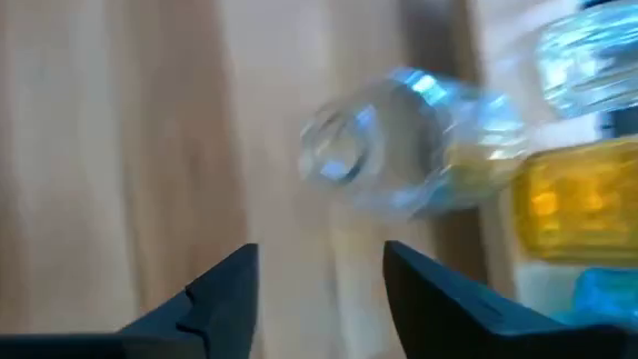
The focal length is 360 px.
can u tell if the yellow vase is left or right of gripper -> Right.
Would moving the gripper 2.9 inches in its pointing direction leave it still before the yellow vase? Yes or no? -> No.
